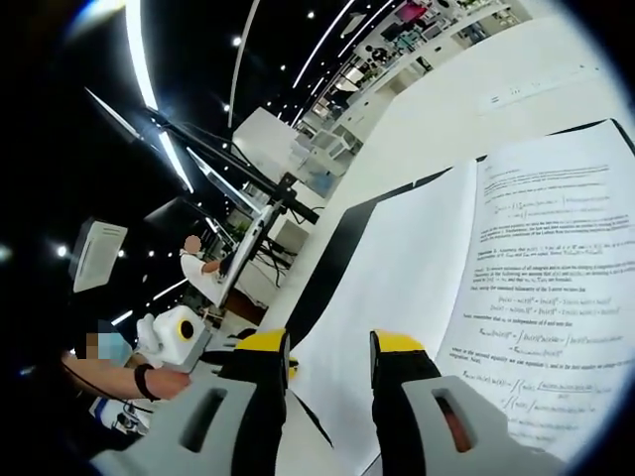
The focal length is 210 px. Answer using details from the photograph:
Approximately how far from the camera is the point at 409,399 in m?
0.050

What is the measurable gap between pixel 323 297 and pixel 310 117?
5.435m

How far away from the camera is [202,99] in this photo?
2447 mm

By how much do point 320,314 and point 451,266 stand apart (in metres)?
0.189

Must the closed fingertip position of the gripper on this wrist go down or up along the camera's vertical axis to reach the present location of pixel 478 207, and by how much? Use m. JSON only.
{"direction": "up", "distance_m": 0.092}

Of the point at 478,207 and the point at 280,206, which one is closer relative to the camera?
the point at 478,207

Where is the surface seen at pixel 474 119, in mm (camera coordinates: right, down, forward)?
(221, -182, 211)

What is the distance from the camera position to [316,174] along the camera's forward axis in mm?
3983

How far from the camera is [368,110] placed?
210.9cm

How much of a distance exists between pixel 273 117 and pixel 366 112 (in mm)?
2917

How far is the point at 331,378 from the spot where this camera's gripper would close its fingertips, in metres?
0.094

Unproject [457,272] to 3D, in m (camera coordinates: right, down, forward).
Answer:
(0.101, 0.023, 0.137)

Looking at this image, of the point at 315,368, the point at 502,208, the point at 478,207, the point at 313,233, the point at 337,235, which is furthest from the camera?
the point at 313,233

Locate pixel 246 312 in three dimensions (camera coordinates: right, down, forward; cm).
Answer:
(-81.3, 72.2, 196.4)

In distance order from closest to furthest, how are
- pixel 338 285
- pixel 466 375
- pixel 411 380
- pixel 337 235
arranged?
pixel 411 380 < pixel 466 375 < pixel 338 285 < pixel 337 235

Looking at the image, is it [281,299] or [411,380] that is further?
[281,299]

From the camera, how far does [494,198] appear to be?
13.2cm

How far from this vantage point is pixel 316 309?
0.979 ft

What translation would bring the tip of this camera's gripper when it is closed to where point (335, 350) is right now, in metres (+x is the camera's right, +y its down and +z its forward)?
(0.007, 0.055, 0.079)

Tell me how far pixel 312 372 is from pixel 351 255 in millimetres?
172

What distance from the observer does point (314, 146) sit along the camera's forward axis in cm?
327.6

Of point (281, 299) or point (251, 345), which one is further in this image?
point (281, 299)

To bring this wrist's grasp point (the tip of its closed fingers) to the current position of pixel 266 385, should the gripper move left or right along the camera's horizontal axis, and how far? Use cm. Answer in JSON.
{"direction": "left", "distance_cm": 2.4}

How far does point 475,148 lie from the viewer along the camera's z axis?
18.8cm

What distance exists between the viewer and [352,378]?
0.160 m

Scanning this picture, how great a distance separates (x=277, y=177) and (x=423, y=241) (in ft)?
14.915

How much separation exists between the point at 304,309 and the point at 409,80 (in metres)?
3.429
